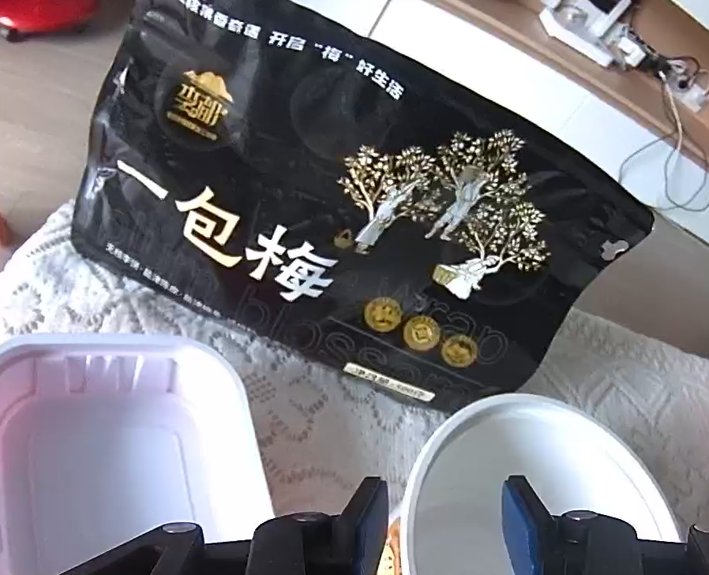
3D dist the pale rectangular tub at x=103, y=458 to the point at x=519, y=91 = 145.9 centimeters
farther from camera (the point at x=568, y=121 vs the point at x=364, y=429) = the point at x=568, y=121
can see the black snack bag = true
